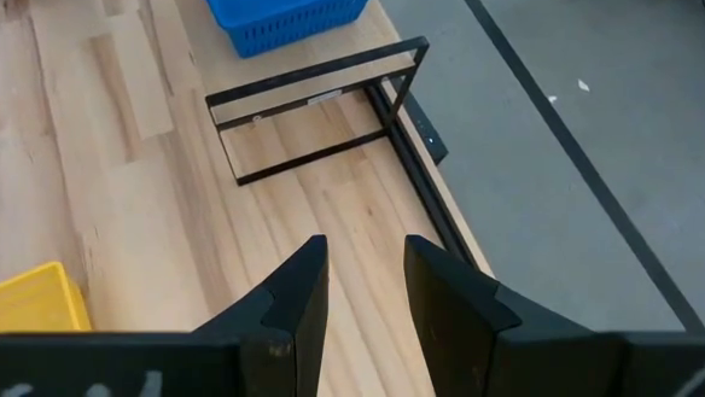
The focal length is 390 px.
If the gripper were to line up with the blue basket seen at x=306, y=4, would it shift left or right?
Answer: left
If the gripper were to line up with the yellow basket seen at x=31, y=302, would it shift left or right?
Answer: left
would 4 in of forward travel leave the gripper short of the yellow basket seen at x=31, y=302
(Y/N)
Answer: Y
